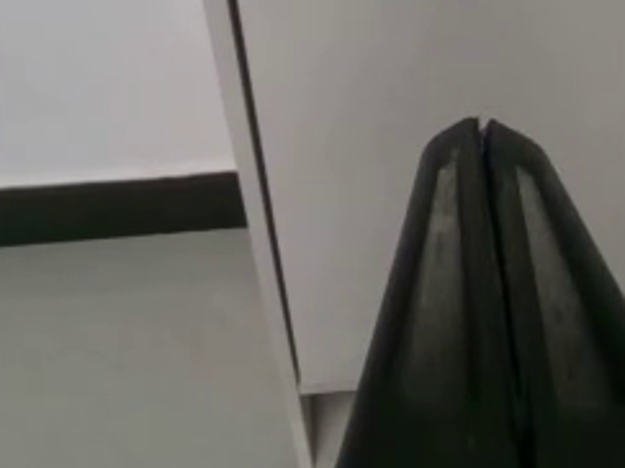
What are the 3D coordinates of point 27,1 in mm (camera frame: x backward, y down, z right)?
(-537, -146, -176)

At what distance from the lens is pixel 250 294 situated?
0.64m

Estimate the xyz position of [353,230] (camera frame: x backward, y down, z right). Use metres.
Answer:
(-0.354, -0.002, 0.018)

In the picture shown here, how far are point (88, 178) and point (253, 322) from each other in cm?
16.2

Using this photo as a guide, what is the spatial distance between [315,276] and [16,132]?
326mm

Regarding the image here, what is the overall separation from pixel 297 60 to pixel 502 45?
0.07 meters

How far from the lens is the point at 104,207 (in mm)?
652

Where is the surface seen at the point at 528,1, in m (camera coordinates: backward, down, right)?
(-0.272, -0.079, 0.073)

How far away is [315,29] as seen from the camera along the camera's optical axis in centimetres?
27.8

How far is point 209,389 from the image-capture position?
0.60 metres

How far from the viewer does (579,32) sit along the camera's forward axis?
0.28m

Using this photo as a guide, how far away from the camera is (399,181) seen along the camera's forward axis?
0.33 m

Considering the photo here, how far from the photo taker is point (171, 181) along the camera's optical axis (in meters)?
0.64

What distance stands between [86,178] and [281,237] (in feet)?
1.08

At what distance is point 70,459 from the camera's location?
0.58 m

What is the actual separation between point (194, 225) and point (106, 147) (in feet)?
0.30

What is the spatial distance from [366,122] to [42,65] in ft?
1.10

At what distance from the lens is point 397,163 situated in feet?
1.07
